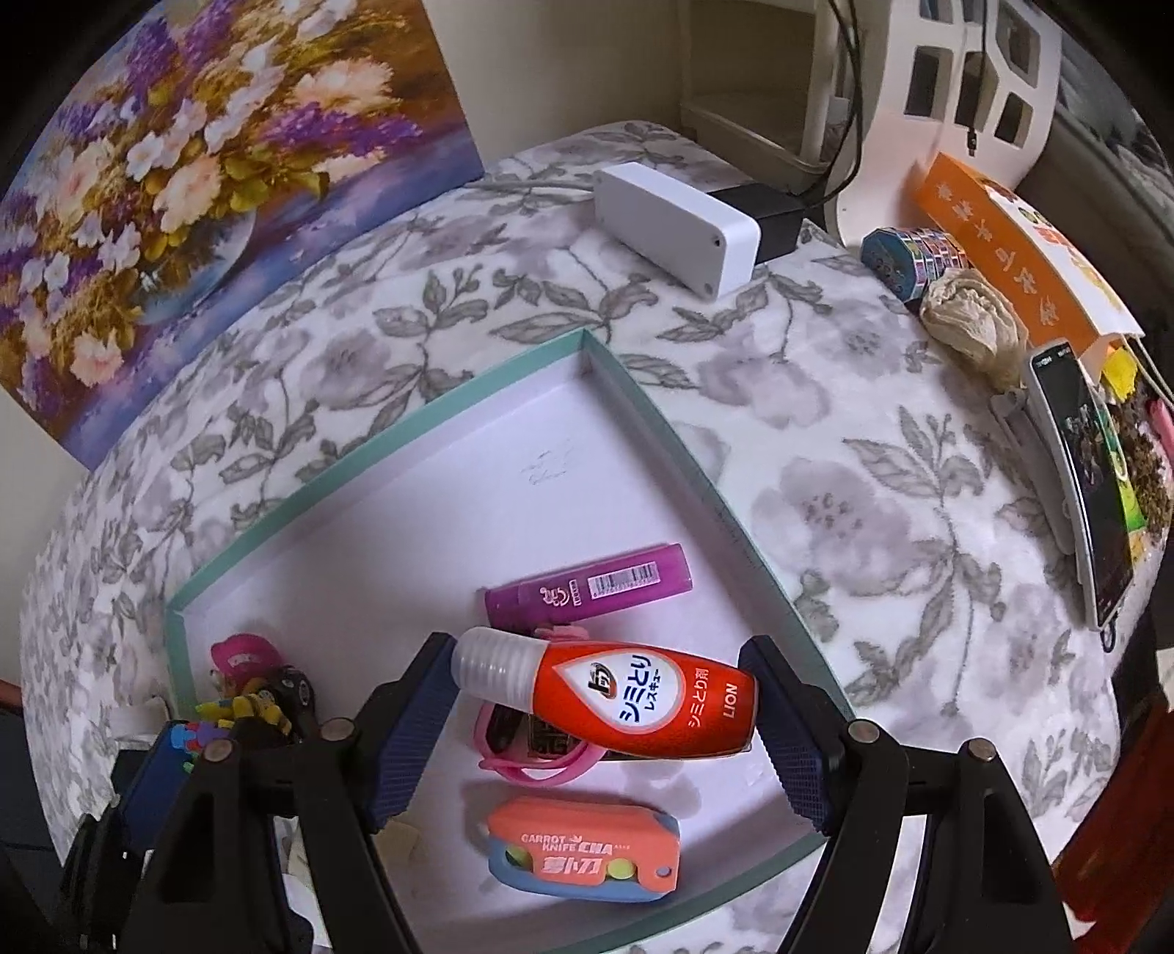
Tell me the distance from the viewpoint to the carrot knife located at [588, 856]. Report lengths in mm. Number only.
125

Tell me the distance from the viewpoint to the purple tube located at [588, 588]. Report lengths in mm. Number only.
169

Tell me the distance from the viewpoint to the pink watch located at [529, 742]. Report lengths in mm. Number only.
146

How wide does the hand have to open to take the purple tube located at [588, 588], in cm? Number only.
2.1

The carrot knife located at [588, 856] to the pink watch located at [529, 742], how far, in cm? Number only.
4.8

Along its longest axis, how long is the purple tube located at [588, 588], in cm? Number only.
8.1

